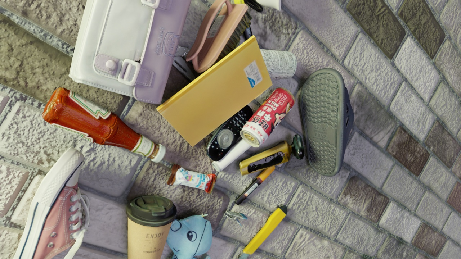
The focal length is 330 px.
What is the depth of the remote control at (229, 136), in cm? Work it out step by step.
Edges: (251, 108), (207, 155)
Actual size parallel to the image plane ≈ 13.3 cm
Size in the image = √((251 − 207)² + (155 − 108)²) = 64 px
Distance = focal length × actual size / size in the image = 330 × 13.3 / 64 = 68.6 cm
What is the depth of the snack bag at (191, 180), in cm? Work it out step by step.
Edges: (170, 174), (214, 185)
Actual size parallel to the image plane ≈ 9.1 cm
Size in the image = √((214 − 170)² + (185 − 174)²) = 45 px
Distance = focal length × actual size / size in the image = 330 × 9.1 / 45 = 66.7 cm
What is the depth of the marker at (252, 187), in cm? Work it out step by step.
Edges: (272, 166), (235, 203)
Actual size parallel to the image plane ≈ 12.2 cm
Size in the image = √((272 − 235)² + (203 − 166)²) = 52 px
Distance = focal length × actual size / size in the image = 330 × 12.2 / 52 = 77.4 cm
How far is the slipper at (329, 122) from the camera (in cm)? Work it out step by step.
Edges: (320, 68), (335, 175)
Actual size parallel to the image plane ≈ 25.2 cm
Size in the image = √((335 − 320)² + (175 − 68)²) = 108 px
Distance = focal length × actual size / size in the image = 330 × 25.2 / 108 = 77.0 cm
